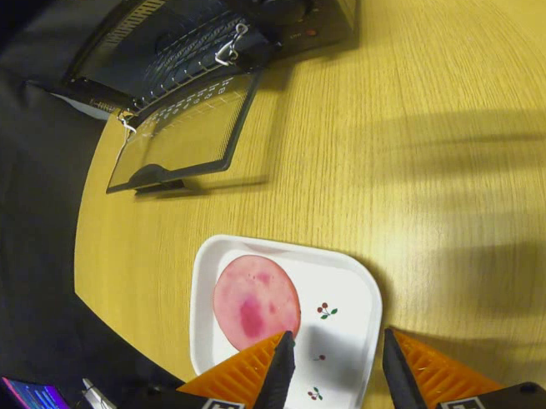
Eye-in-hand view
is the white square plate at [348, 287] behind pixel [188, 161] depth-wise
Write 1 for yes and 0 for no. 0
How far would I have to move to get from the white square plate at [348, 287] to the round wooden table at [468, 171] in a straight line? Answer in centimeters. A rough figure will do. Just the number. 11
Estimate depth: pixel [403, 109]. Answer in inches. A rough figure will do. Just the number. 6
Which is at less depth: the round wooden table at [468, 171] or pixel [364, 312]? round wooden table at [468, 171]
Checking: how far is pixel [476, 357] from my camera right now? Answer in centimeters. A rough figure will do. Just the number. 10
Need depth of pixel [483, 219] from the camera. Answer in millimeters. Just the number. 117
